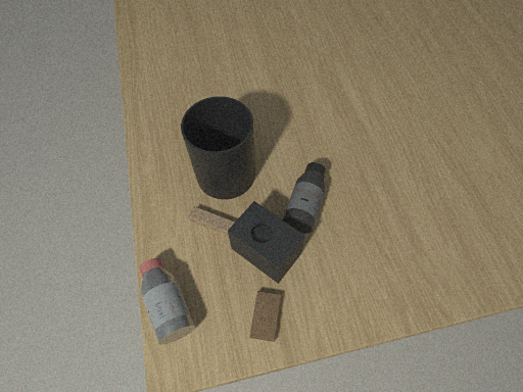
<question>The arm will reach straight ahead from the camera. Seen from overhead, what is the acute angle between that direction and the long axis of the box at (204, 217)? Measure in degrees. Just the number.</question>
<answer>65</answer>
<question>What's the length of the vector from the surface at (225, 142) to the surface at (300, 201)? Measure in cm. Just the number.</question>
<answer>16.4</answer>
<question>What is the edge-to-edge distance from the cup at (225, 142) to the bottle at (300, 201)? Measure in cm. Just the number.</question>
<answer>6.5</answer>
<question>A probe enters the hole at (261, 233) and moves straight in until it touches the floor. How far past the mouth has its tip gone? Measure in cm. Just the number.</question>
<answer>0.9</answer>
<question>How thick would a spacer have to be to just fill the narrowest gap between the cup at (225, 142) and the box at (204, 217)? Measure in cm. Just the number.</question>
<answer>2.9</answer>
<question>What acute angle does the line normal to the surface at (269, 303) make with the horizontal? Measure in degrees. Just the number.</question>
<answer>90</answer>
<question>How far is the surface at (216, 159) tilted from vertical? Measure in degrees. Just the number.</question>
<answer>0</answer>
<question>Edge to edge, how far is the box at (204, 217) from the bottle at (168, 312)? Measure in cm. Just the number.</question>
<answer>7.4</answer>
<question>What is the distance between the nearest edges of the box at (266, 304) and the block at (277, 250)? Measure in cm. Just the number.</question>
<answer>1.7</answer>
